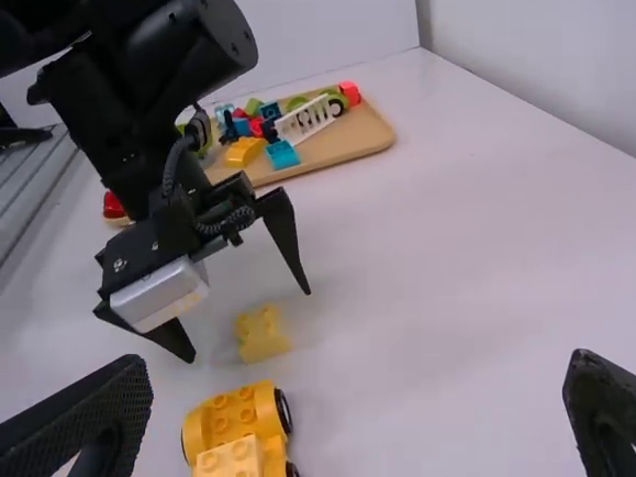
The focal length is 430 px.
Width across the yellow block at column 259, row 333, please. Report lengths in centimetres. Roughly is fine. My estimate is 3 centimetres.
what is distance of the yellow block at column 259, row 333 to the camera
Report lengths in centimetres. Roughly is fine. That's 31 centimetres.
